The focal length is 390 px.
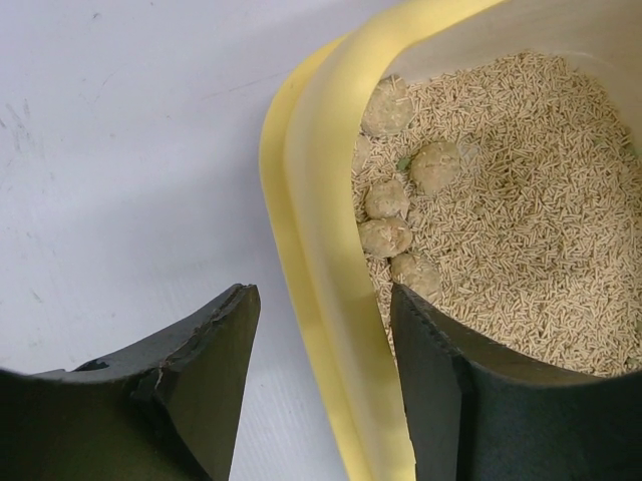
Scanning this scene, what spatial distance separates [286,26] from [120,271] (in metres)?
0.205

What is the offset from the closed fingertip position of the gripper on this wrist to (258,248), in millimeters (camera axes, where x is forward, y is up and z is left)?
(124, 16, 44)

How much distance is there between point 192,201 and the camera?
0.890 ft

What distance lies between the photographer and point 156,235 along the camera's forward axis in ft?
0.891

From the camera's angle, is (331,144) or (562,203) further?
(562,203)

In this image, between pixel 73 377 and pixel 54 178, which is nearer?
pixel 73 377

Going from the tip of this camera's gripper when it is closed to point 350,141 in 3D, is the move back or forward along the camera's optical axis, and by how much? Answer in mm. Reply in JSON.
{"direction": "back", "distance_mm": 21}

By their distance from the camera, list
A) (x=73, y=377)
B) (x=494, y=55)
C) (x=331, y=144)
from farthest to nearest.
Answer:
1. (x=494, y=55)
2. (x=331, y=144)
3. (x=73, y=377)

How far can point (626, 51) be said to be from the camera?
0.241m

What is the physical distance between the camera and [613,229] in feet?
0.882

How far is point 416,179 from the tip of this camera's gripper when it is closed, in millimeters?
134

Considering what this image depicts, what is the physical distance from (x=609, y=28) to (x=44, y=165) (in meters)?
0.374

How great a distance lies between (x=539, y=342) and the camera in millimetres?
265

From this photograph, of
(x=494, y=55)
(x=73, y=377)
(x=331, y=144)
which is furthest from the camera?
(x=494, y=55)

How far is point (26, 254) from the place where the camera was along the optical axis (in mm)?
271

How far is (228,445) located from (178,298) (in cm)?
17.8

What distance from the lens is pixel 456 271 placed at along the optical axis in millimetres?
259

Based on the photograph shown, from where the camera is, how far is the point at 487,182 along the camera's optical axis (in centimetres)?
26.6

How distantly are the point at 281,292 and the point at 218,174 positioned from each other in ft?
0.302

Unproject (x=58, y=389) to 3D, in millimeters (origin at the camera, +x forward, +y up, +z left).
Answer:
(42, -16, 29)

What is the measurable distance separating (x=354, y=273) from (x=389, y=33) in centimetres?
8.0

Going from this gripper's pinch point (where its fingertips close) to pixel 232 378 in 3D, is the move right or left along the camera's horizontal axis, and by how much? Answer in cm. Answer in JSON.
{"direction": "left", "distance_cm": 2.6}

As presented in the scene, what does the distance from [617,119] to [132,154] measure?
1.099 ft

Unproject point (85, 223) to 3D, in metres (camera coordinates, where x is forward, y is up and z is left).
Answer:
(0.270, 0.014, 0.163)

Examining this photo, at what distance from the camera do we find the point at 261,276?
27.4 centimetres

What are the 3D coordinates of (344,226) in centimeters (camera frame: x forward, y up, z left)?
(13.4, 0.6, -0.8)

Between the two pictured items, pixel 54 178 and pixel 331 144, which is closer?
pixel 331 144
